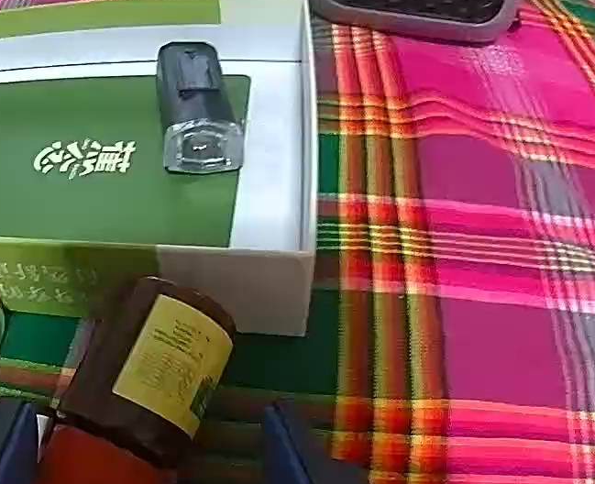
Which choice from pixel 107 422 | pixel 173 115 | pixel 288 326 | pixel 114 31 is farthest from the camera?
pixel 114 31

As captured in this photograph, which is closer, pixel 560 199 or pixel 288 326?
pixel 288 326

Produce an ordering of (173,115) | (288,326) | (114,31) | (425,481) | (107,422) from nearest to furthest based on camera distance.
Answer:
(107,422)
(425,481)
(288,326)
(173,115)
(114,31)

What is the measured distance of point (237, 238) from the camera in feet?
0.580

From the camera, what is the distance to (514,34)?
293 millimetres

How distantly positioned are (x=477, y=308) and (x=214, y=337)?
8.4 centimetres

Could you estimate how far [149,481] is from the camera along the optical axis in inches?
4.41

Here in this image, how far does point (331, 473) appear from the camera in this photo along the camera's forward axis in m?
0.092

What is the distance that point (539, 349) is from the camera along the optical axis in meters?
0.156

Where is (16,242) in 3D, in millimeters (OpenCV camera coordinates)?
(-70, 0, 129)

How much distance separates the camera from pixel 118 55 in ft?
0.794

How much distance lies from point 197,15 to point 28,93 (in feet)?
0.280

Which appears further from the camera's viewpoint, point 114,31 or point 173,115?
point 114,31

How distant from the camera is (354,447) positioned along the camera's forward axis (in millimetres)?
134

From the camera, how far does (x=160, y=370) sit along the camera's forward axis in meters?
0.114

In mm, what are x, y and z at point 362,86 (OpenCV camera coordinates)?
(31, -67, 241)

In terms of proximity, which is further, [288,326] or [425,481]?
[288,326]

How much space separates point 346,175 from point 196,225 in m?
0.057

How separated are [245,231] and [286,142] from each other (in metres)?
0.047

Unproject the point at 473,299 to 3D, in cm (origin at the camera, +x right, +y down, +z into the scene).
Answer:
(5.5, 1.6, 16.7)

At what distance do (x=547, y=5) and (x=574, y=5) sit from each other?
3.0 centimetres

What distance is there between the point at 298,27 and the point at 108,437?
0.190 m

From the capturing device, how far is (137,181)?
0.192 metres
